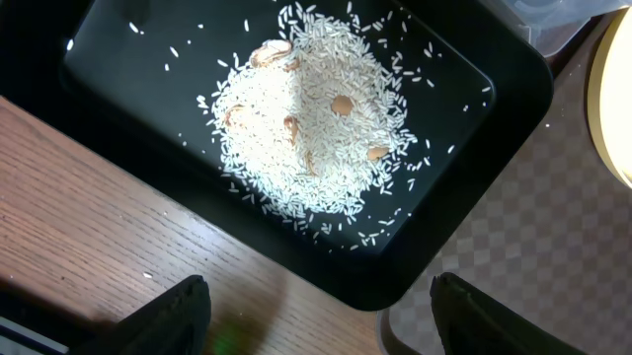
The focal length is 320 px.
> In the wrist-mounted camera's picture, how far above or below the tool's aim does the black tray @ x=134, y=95 appear? Use centimeters. Round it. Use a full sentence.
To line the gripper up with the black tray in its own frame, it must move 3 cm up.
> What advance is still needed to bring the fingertips level with the black tray? Use centimeters. Round it. Use a full sentence.
Along the tool axis, the black tray sits beyond the tool tip by 14 cm.
> Left of the end effector or right of it, where's the black tray? Tell me briefly.
The black tray is positioned to the gripper's left.
